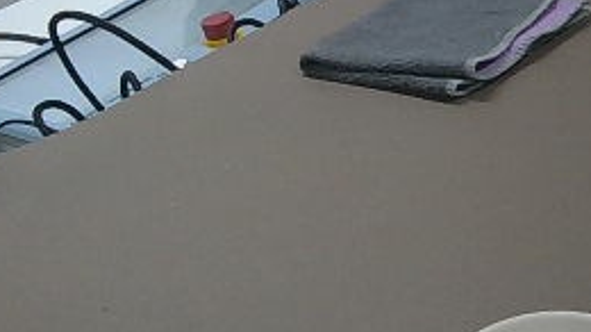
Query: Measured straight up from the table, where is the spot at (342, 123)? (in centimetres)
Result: 0.0 cm.
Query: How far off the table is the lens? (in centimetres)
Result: 22.6 cm.
